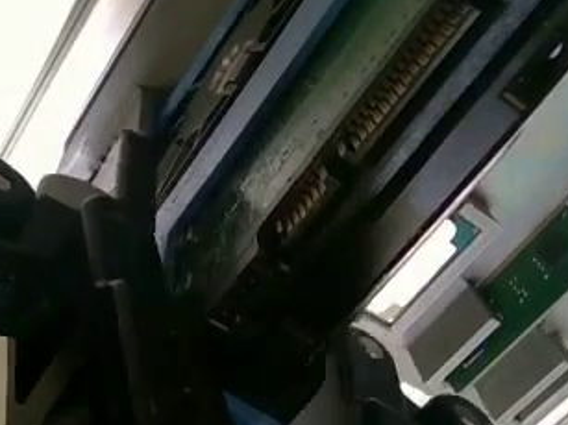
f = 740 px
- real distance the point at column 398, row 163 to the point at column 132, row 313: 0.039 metres
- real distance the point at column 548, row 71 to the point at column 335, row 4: 0.039 metres
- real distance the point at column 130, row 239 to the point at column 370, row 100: 0.045 metres
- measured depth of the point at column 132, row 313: 0.095 metres
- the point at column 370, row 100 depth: 0.092 metres
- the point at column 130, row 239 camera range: 0.114 metres
